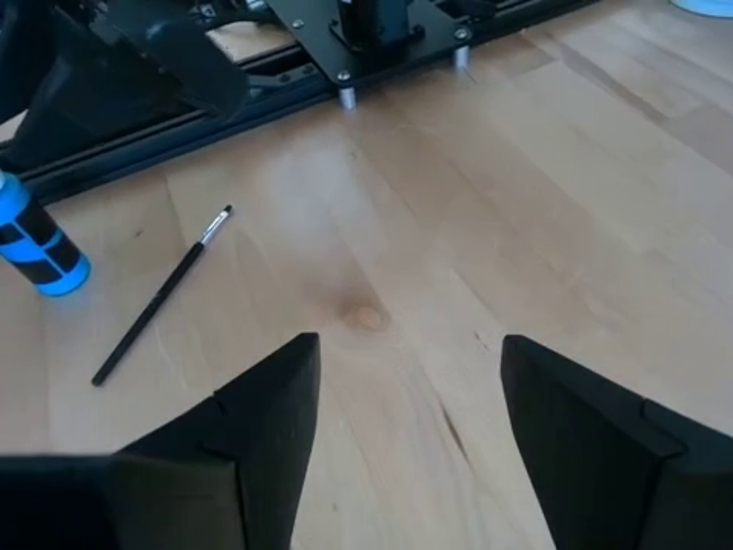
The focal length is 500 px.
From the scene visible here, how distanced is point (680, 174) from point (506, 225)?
120 mm

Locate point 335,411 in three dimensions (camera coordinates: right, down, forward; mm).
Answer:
(-16, 68, 247)

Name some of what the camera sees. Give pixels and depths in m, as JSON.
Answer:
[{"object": "brush", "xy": [161, 298], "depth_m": 0.300}, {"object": "bottle", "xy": [14, 229], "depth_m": 0.271}]

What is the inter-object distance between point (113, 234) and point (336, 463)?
0.749 feet

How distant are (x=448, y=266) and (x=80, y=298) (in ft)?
0.756

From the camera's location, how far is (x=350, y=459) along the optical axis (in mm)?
232

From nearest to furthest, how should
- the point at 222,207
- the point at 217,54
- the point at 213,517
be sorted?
the point at 213,517 → the point at 217,54 → the point at 222,207

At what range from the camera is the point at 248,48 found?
47.5 cm

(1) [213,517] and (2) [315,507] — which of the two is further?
(2) [315,507]

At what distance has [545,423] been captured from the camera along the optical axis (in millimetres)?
85

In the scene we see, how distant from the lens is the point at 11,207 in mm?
265

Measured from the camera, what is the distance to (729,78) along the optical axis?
14.45 inches

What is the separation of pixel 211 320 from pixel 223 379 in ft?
0.134

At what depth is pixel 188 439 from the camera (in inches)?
2.47

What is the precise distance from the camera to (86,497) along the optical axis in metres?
0.035

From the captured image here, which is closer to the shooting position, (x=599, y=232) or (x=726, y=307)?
(x=726, y=307)

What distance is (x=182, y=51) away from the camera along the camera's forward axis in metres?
0.186

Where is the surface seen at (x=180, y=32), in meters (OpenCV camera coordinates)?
(-0.069, -0.089, 0.182)
